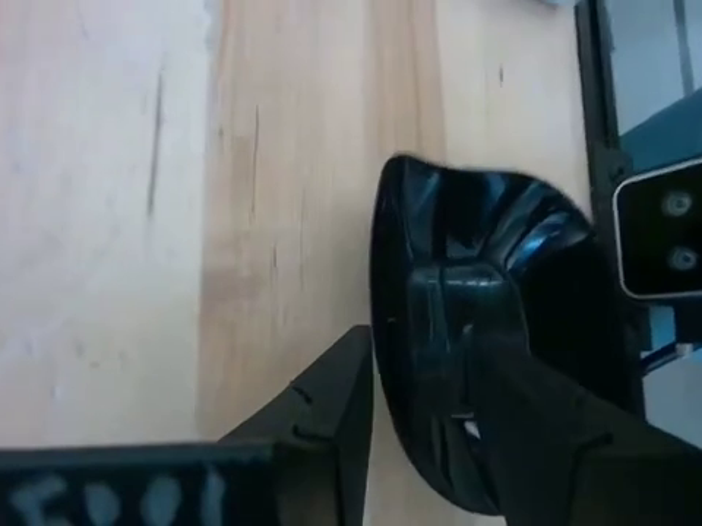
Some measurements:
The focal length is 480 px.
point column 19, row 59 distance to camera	0.106 metres.
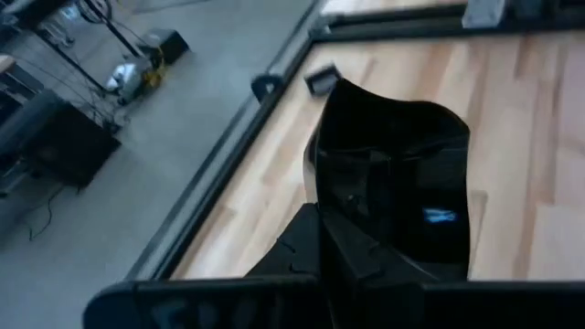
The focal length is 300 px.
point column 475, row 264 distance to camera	0.296 metres.
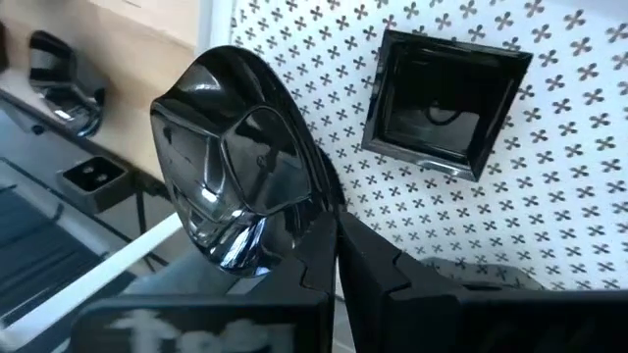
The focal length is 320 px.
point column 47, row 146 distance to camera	0.383 metres.
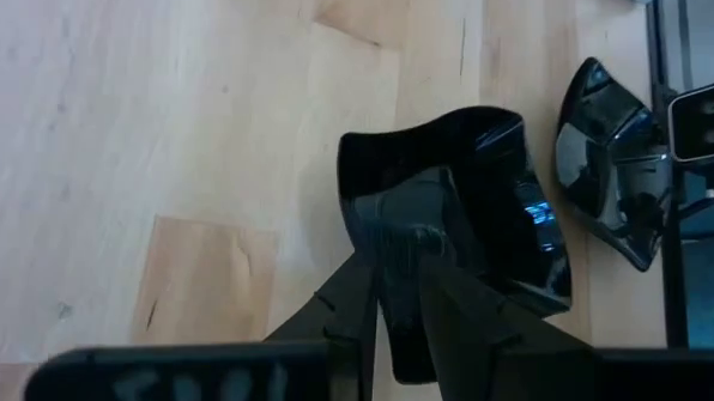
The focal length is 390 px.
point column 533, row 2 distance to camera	0.220 metres.
